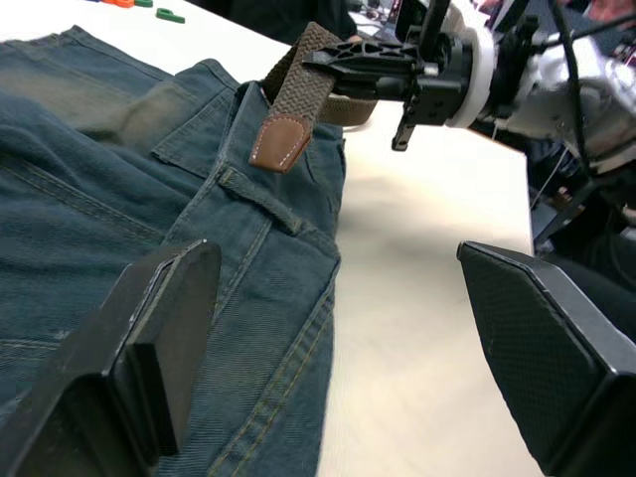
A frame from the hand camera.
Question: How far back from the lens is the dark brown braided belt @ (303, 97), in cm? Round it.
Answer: 24cm

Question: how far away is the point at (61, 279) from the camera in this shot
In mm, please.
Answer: 182mm

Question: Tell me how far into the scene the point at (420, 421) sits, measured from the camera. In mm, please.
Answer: 188mm

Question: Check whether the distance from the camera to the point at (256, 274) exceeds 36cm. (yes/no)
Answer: no

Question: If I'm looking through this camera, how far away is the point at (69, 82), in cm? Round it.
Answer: 33cm

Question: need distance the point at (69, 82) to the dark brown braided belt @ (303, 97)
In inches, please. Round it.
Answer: 9in

